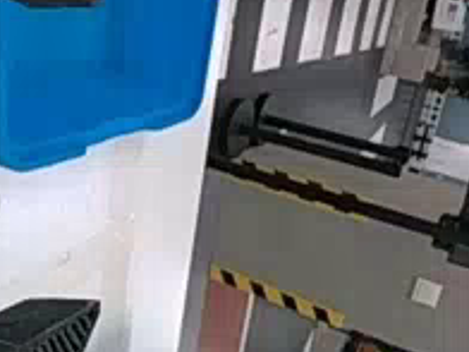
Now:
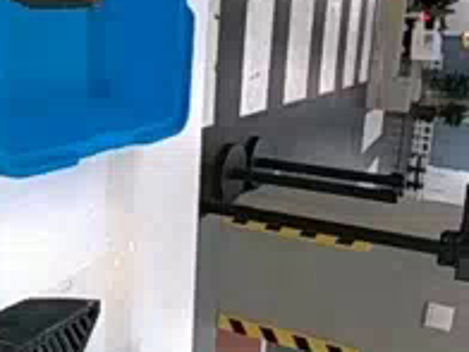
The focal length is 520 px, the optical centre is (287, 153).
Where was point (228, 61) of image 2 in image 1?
[247, 13]
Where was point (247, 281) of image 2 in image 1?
[242, 236]
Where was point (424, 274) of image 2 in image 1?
[417, 253]
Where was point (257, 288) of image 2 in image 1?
[251, 244]
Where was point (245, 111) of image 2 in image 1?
[258, 67]
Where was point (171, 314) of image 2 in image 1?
[165, 284]
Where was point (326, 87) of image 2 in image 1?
[342, 49]
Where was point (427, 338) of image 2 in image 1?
[411, 312]
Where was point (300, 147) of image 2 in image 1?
[309, 107]
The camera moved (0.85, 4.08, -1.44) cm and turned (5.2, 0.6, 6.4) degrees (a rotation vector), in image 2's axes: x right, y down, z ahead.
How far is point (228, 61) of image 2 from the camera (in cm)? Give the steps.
Same point in image 1: (247, 13)
Lens distortion: small
With the camera's turn undone = (247, 13) rotated by (-5.2, -0.6, -6.4) degrees = (230, 68)
Disparity in y = 68 − 61 = 7 px, too small to triangulate
Depth ≈ 257.4 cm
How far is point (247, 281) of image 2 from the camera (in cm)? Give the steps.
Same point in image 1: (242, 236)
Lens distortion: small
With the camera's turn undone = (242, 236) rotated by (-5.2, -0.6, -6.4) degrees = (248, 290)
Disparity in y = 290 − 281 = 9 px, too small to triangulate
Depth ≈ 276.9 cm
